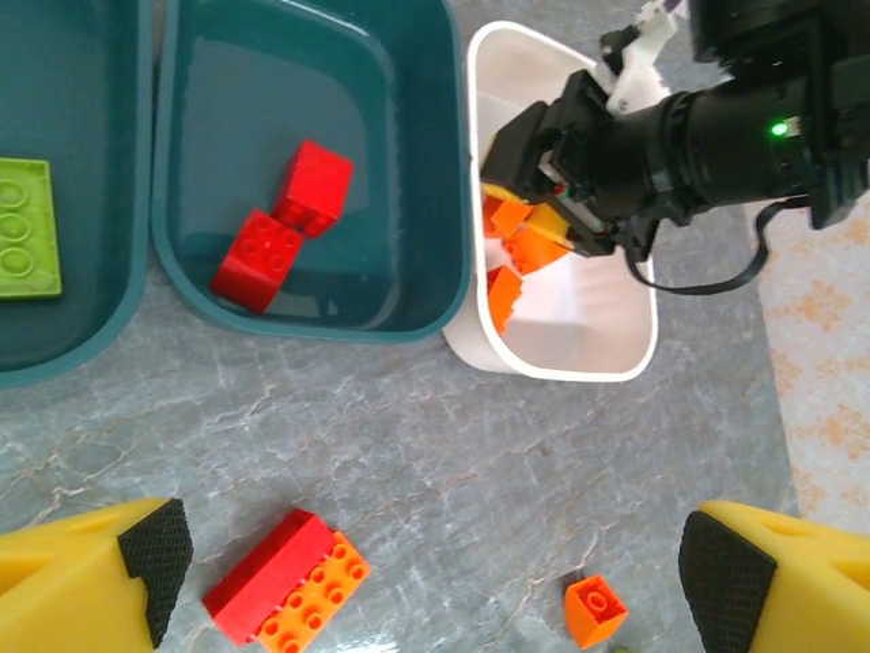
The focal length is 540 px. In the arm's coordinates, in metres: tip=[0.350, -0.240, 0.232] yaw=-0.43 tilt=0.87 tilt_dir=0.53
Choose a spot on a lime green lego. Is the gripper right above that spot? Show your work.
Lime green lego: pixel (29, 234)
Going straight down, the gripper lands at: (200, 477)
Error right in the picture ≈ -0.084 m
Error up in the picture ≈ 0.109 m
Picture right, in the arm's axes = (cos(yaw), sin(yaw)) = (cos(-0.43), sin(-0.43)) = (0.909, -0.417)
Picture up, in the arm's axes = (-sin(yaw), cos(yaw)) = (0.417, 0.909)
Move = error right × picture right + error up × picture up = -0.084 × (0.909, -0.417) + 0.109 × (0.417, 0.909) = (-0.031, 0.134) m
Target = tip + move = (0.350, -0.240) + (-0.031, 0.134) = (0.319, -0.106) m
Distance to move = √((-0.031)² + 0.134²) = 0.138 m
Lined up (within 0.02 m)? 0.138 ≥ 0.02, so no
